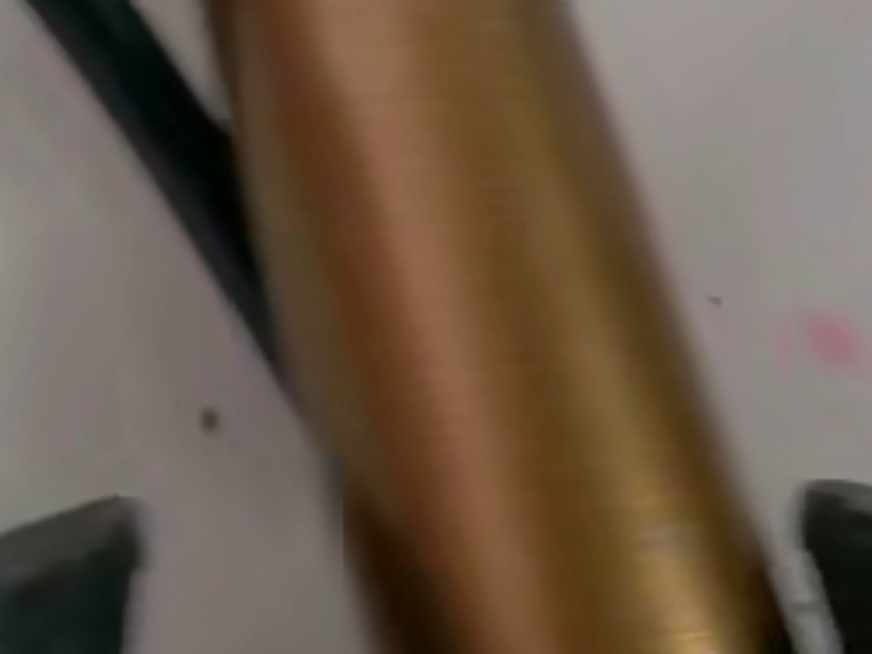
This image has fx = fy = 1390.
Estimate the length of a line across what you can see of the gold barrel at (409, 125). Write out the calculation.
Actual span: about 2.5 cm
Opposite edges: (249, 173), (588, 72)
Apparent span = sqrt((588 - 249)^2 + (173 - 72)^2) = 354 px
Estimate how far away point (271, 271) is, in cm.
10.0
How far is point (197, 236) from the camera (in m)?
0.121
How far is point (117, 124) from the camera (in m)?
0.125
